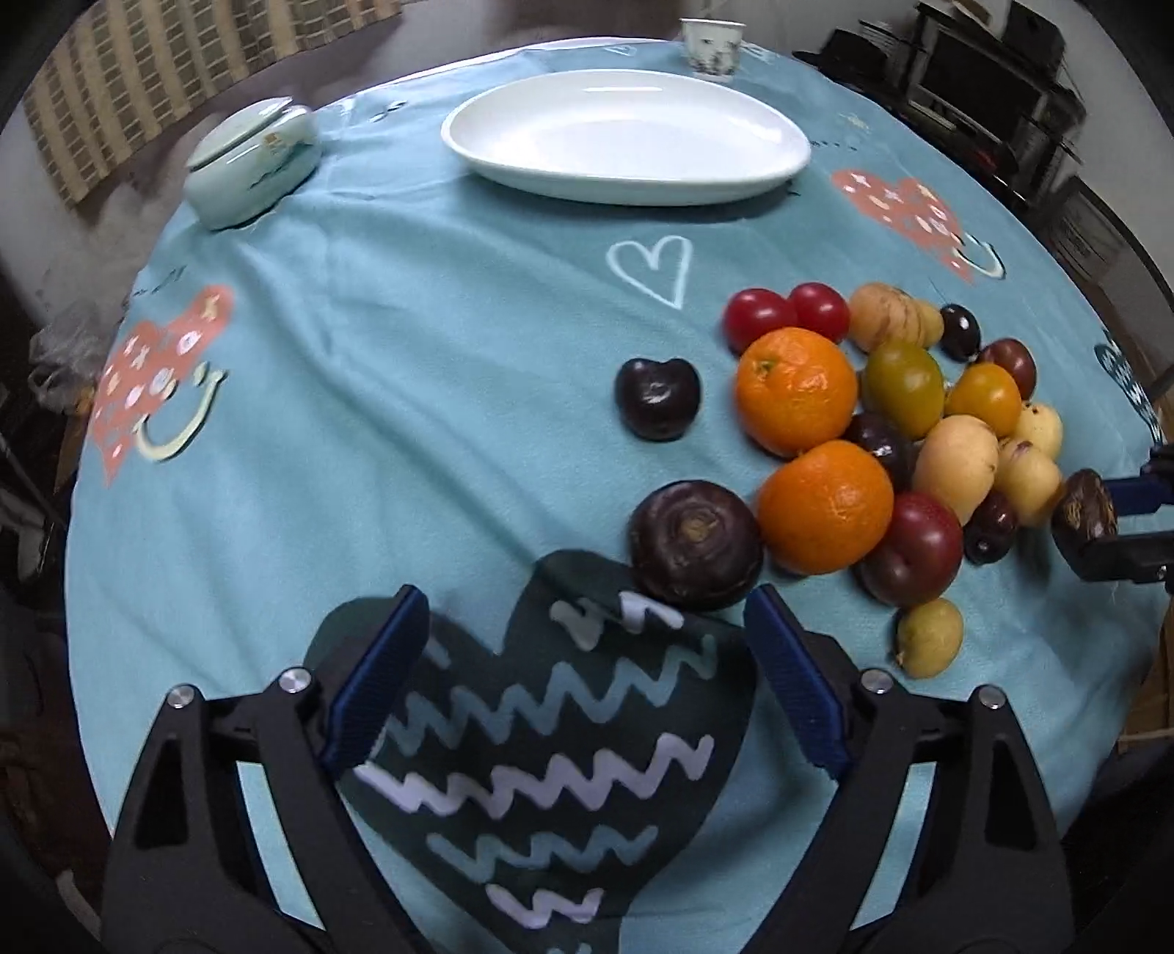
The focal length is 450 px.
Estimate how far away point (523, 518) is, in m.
0.144
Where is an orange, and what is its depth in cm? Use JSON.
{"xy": [825, 505], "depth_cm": 11.3}
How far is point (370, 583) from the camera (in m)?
0.134
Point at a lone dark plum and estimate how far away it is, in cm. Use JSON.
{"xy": [656, 396], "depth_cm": 15.1}
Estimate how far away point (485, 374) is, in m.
0.173
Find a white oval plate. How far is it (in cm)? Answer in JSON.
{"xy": [624, 136], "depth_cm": 27.0}
